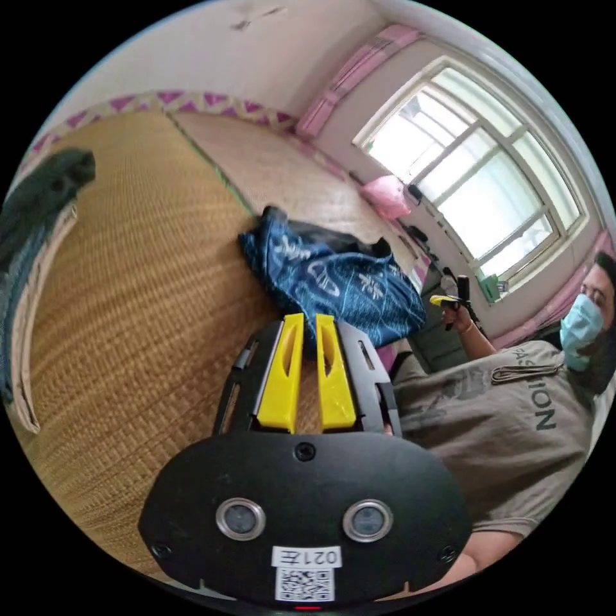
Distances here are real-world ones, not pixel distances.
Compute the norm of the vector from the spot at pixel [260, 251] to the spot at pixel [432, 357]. About 283.9 cm, straight-line.
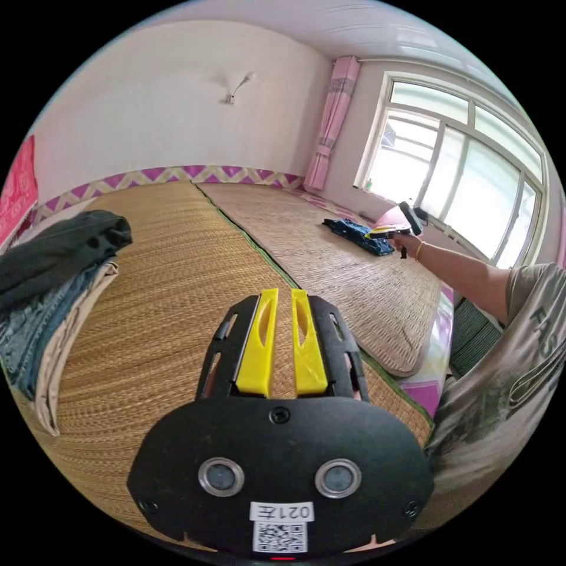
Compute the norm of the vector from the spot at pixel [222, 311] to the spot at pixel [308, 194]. About 276.2 cm, straight-line.
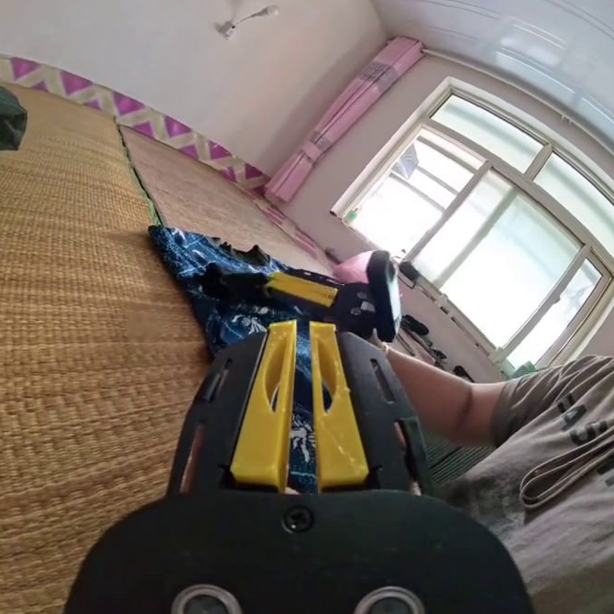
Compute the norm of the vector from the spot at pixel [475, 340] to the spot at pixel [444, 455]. About 112.5 cm, straight-line.
